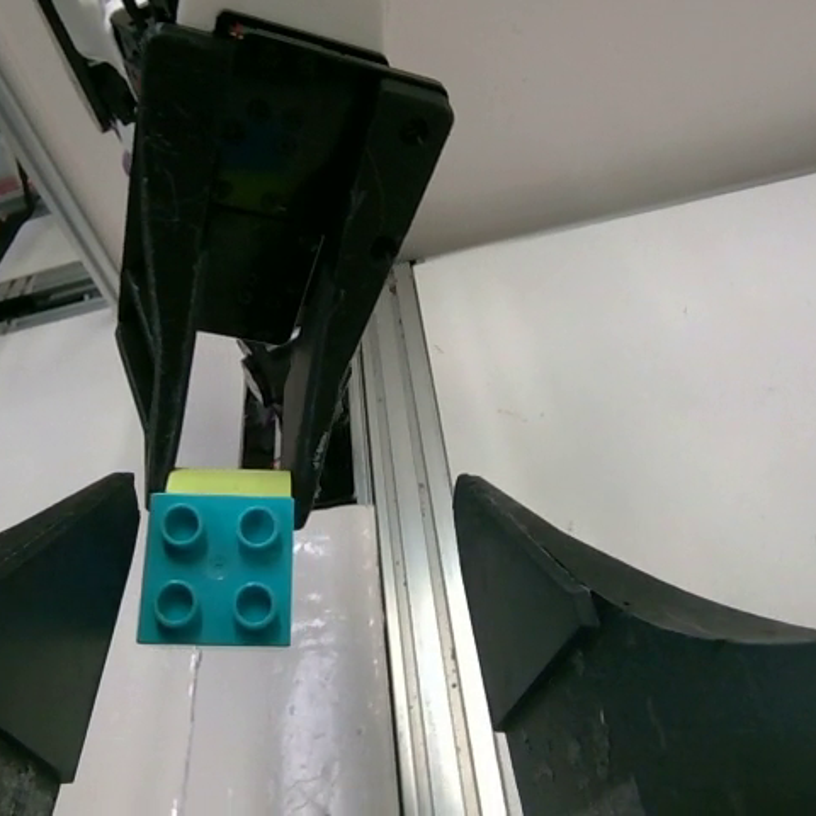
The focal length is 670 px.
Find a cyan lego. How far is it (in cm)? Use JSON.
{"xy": [220, 551], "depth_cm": 14.0}
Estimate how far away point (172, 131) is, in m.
0.167
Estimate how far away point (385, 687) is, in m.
0.461
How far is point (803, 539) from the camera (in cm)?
45.4
